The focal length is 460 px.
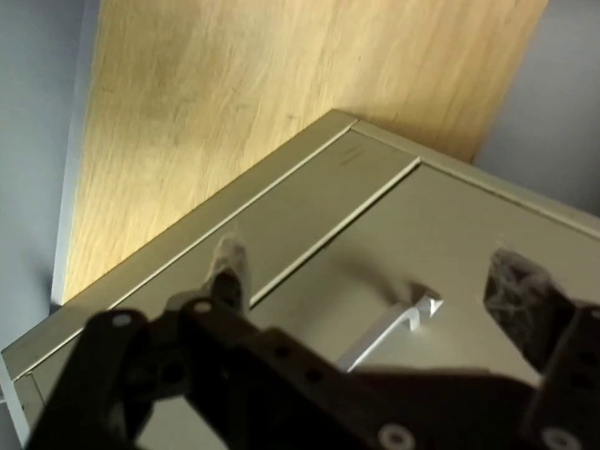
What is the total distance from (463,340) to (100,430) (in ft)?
0.88

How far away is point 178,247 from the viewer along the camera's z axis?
0.40 m

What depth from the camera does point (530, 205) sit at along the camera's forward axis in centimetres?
35.6

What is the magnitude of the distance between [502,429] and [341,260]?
10.60 inches

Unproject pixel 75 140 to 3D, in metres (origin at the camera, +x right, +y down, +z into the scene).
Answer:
(-0.166, -0.063, 0.331)

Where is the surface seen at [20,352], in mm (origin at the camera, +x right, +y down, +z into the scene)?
(-228, 104, 361)

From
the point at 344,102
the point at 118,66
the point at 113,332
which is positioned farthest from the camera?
the point at 344,102

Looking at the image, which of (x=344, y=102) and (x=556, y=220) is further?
(x=344, y=102)

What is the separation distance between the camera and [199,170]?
1.357 feet

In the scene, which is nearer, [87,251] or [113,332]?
[113,332]

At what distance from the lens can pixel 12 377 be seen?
0.34 m

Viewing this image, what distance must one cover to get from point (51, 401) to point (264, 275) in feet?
0.90

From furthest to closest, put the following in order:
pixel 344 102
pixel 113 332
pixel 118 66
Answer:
pixel 344 102 > pixel 118 66 > pixel 113 332

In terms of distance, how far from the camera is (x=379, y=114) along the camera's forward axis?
557 mm

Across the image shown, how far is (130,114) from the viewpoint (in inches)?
13.56

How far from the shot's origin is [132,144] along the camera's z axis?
1.169ft

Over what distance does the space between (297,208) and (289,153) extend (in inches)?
3.18

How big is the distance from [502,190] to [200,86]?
0.841 feet

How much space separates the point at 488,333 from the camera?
30.2cm

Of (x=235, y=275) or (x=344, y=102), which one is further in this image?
(x=344, y=102)

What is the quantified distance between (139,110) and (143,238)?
11.8cm

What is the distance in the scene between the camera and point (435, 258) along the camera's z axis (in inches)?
13.47

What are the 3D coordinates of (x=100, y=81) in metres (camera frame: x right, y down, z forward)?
(-0.141, -0.101, 0.316)
